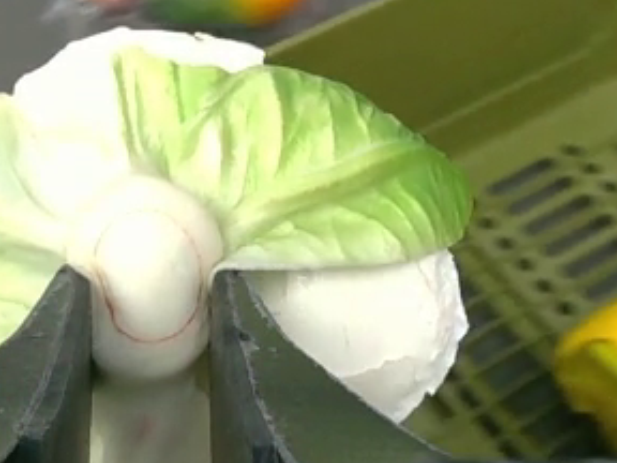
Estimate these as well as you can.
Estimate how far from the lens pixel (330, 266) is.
153mm.

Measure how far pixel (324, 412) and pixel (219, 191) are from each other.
70mm.

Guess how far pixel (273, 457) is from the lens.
74mm.

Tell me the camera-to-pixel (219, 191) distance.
150mm.

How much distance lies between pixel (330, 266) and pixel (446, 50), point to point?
317mm.

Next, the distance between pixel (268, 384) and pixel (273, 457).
20mm.

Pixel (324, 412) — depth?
87mm.

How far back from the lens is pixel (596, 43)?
524mm.

